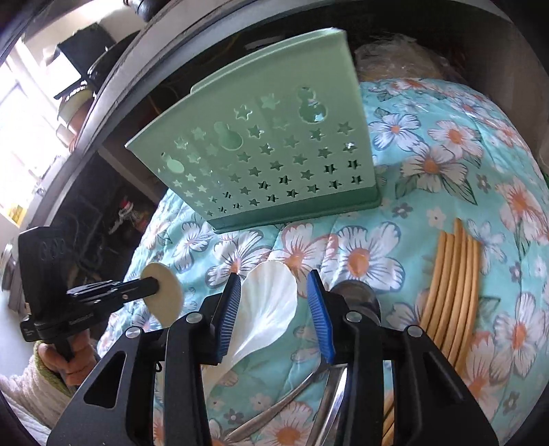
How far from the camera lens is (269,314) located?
0.16m

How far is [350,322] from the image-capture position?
73 millimetres

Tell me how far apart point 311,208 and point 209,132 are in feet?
0.35

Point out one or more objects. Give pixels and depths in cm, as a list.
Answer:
- white shell-shaped spoon (268,305): 16.5 cm

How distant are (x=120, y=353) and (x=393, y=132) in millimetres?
281

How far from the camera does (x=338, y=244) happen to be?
0.16 meters

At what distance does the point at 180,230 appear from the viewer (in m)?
0.27

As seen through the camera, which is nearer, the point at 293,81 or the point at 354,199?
the point at 293,81

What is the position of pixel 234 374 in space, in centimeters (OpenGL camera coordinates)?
(-3.2, -12.4, -14.4)

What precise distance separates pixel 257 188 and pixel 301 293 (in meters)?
0.09

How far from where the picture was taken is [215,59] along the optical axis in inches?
27.09

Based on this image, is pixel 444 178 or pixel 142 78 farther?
pixel 142 78

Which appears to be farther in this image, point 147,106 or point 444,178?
point 147,106

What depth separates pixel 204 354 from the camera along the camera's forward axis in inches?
2.38

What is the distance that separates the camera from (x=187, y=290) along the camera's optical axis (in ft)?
0.70

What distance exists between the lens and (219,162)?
0.16 meters

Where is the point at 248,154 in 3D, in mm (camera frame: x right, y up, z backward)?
(-17, 53, -149)

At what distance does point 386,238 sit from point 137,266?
0.34m
